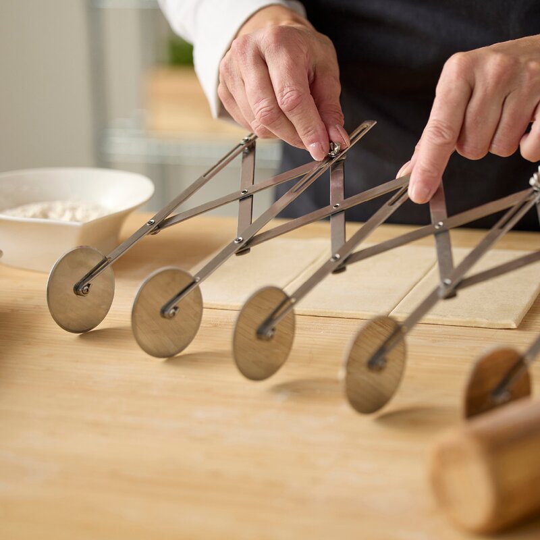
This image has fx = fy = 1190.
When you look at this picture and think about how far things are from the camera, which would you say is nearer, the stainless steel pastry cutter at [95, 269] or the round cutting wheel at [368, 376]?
The round cutting wheel.
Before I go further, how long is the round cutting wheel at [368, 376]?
53 mm.
